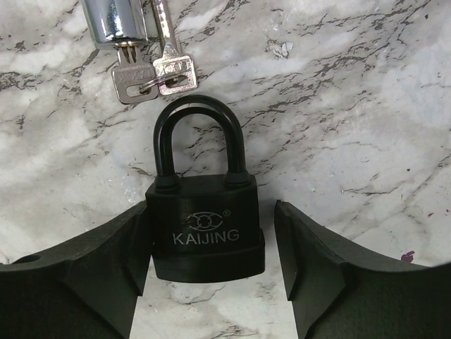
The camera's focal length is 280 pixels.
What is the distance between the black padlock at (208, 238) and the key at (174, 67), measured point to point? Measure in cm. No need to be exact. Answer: I get 8 centimeters.
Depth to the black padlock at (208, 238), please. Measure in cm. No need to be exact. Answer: The camera is 13 centimeters from the black padlock at (208, 238).
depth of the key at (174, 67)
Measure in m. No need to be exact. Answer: Roughly 0.12 meters.
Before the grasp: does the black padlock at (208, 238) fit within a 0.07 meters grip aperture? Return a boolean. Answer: True
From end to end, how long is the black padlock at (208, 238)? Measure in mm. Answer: Maybe 88 millimeters.
